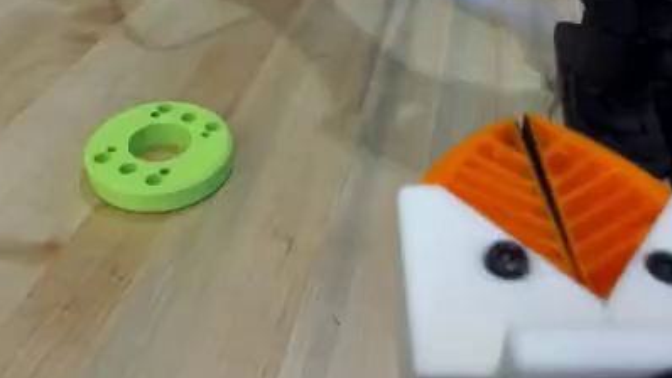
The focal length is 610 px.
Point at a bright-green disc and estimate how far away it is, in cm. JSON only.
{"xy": [159, 149], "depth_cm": 40.3}
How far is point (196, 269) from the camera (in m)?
0.33
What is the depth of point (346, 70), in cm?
50.2
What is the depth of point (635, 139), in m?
0.44
